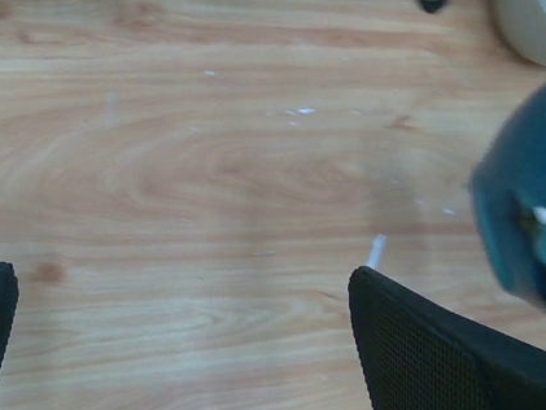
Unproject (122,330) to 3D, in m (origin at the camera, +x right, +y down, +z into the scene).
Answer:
(-0.085, 0.071, 0.308)

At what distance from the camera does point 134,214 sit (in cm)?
32.3

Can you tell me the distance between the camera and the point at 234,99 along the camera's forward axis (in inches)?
14.33

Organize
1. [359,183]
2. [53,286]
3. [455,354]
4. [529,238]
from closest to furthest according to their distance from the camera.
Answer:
[455,354], [529,238], [53,286], [359,183]

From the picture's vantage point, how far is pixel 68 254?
302mm

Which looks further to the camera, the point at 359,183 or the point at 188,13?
the point at 359,183

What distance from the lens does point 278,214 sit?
361 mm

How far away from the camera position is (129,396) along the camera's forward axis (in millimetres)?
302

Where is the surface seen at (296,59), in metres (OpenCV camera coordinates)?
(0.014, -0.099, 0.389)

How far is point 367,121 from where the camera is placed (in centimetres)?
40.3

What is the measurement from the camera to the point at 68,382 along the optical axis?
0.952 feet

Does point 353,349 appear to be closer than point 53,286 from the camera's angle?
No

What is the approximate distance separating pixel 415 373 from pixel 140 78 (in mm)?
276

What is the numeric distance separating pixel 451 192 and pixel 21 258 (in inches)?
11.63

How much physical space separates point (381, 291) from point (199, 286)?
8.37 inches

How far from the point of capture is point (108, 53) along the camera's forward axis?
1.096 ft

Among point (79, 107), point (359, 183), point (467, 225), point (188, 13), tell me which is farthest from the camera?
point (467, 225)

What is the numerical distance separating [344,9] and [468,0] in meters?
0.12

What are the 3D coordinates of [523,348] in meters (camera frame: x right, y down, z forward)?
(0.041, 0.024, 0.100)

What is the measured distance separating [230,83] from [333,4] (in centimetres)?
10.6

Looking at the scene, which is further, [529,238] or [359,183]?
[359,183]

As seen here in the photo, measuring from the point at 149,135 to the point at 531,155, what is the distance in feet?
0.67

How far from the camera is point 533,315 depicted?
42.9cm
